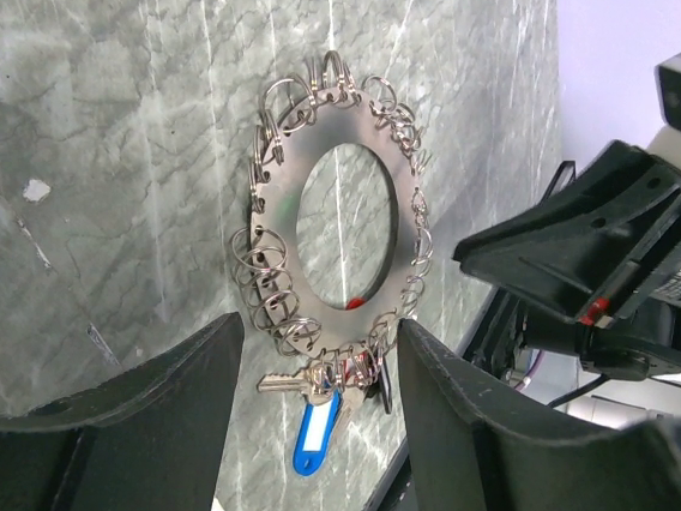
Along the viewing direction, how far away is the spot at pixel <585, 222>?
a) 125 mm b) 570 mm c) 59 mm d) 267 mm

d

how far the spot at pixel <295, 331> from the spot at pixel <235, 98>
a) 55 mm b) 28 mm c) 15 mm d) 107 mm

d

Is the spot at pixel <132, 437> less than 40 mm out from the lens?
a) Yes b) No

b

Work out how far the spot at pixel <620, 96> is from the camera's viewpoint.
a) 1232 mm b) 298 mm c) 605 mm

c

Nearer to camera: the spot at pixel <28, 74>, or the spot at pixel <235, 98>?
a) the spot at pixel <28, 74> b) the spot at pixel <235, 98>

a

